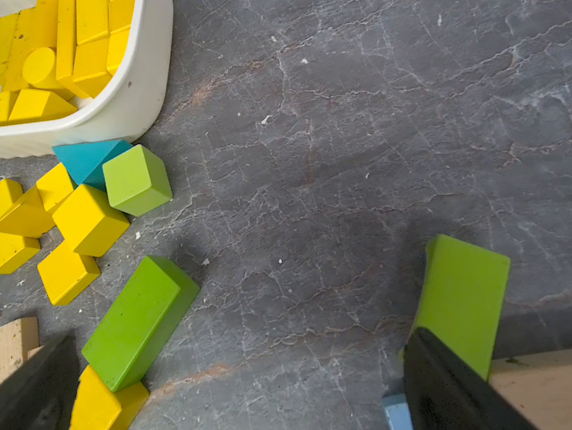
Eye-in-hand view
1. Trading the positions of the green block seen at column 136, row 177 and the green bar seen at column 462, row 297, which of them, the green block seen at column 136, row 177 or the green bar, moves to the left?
the green bar
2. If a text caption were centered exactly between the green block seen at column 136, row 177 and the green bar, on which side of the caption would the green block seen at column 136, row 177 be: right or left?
left
